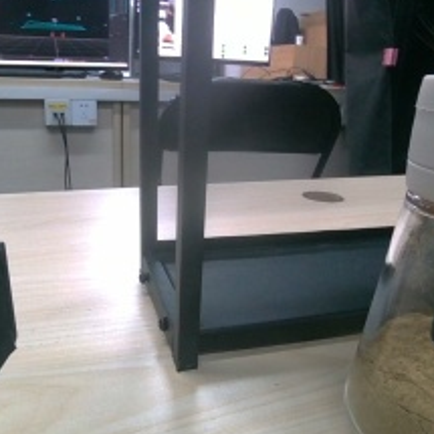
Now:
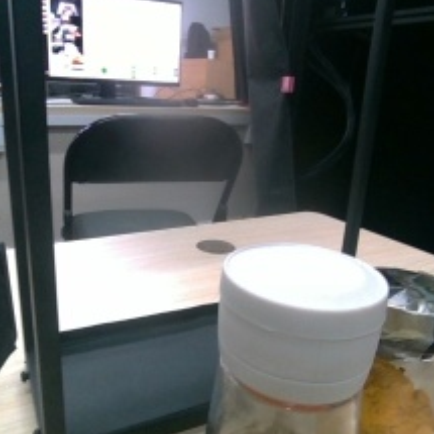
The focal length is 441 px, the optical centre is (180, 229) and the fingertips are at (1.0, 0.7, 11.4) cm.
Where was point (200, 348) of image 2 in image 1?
[326, 267]
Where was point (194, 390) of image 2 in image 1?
[326, 300]
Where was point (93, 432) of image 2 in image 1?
[224, 324]
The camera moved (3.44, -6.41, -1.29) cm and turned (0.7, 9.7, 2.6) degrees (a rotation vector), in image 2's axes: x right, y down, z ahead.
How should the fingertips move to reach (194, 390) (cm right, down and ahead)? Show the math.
Same point in image 1: (326, 300)
Lens distortion: small
Corrected for the turn = (326, 300) rotated by (-0.7, -9.7, -2.6) degrees = (250, 298)
Shift in y = 298 - 390 = -92 px
Pixels from centre = 298 - 229 = 69 px
Depth = (focal length · move down - pixels from centre · move ahead) / shift = (441 · (-6.41) - 69 · (-1.29)) / (-92) = (-2826.81 - (-89.01)) / (-92) = -2737.8 / (-92) = 29.8 cm
Right of the camera = (x - centre x) · depth / focal length = (194 - 180) · 29.8 / 441 = 0.9 cm
Down from the camera = (y - centre y) · depth / focal length = (390 - 229) · 29.8 / 441 = 10.9 cm
Offset = (right, down, depth) - fingertips = (0.9, 10.9, 29.8) - (1.0, 0.7, 11.4) = (-0.1, 10.2, 18.4) cm
Is that point where the fingertips would close? no
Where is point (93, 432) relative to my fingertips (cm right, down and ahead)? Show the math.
Same point in image 1: (224, 324)
Lens distortion: small
Corrected for the turn = (224, 324) rotated by (-0.7, -9.7, -2.6) degrees = (154, 329)
Shift in y = 329 - 432 = -103 px
Pixels from centre = 329 - 229 = 100 px
Depth = (focal length · move down - pixels from centre · move ahead) / shift = (441 · (-6.41) - 100 · (-1.29)) / (-103) = (-2826.81 - (-129)) / (-103) = -2697.81 / (-103) = 26.2 cm
Right of the camera = (x - centre x) · depth / focal length = (93 - 180) · 26.2 / 441 = -5.2 cm
Down from the camera = (y - centre y) · depth / focal length = (432 - 229) · 26.2 / 441 = 12.1 cm
Offset = (right, down, depth) - fingertips = (-5.2, 12.1, 26.2) - (1.0, 0.7, 11.4) = (-6.2, 11.4, 14.8) cm
Is that point where the fingertips would close? no
